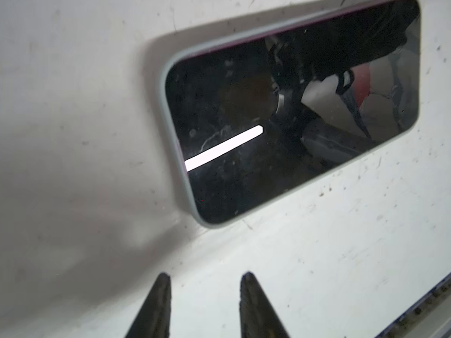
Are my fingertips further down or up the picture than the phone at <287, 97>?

down

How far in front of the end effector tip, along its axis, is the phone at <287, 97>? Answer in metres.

0.052 metres

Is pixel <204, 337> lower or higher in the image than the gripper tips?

lower

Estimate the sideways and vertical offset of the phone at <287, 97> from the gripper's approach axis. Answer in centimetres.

4.0 centimetres to the right and 5.2 centimetres up

